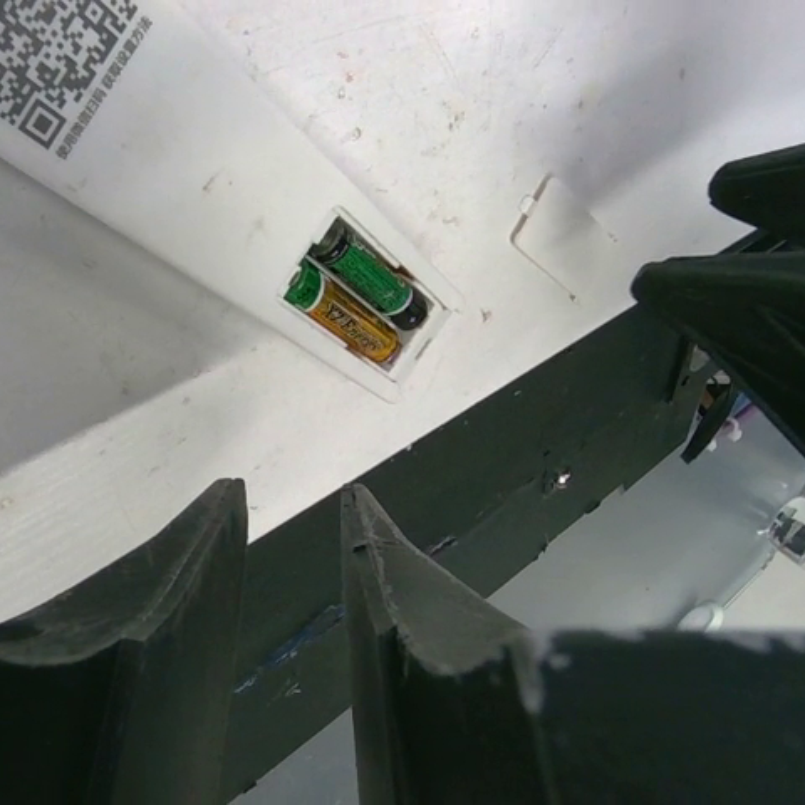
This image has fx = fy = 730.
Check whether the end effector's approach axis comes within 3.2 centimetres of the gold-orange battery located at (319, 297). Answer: yes
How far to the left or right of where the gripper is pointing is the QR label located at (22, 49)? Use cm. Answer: The TCP must translate sideways to align with the QR label located at (22, 49), by 3.7 centimetres left.
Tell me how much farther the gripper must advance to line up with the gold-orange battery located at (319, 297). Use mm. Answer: Depth-wise, along the approach, the gold-orange battery located at (319, 297) lies in front of the fingers by 41 millimetres.
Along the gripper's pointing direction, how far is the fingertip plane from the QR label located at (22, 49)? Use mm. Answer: Ignoring sideways offset, the QR label located at (22, 49) is ahead of the fingertips along the gripper's pointing direction by 21 millimetres.
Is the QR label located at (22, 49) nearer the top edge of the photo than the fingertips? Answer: Yes.
